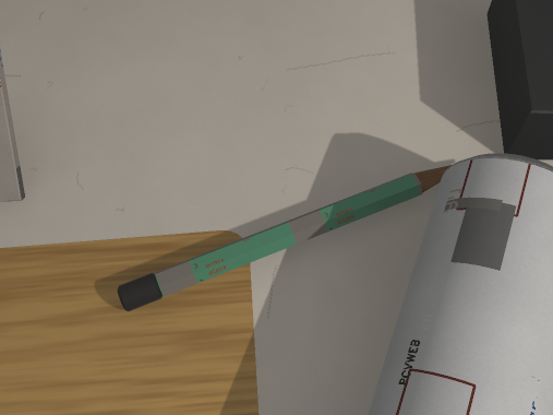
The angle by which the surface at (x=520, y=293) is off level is 11 degrees.
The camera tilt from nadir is 25 degrees.
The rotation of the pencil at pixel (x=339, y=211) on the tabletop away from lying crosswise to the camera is 22 degrees.
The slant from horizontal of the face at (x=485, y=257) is 15 degrees.
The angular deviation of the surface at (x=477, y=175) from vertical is 52 degrees.
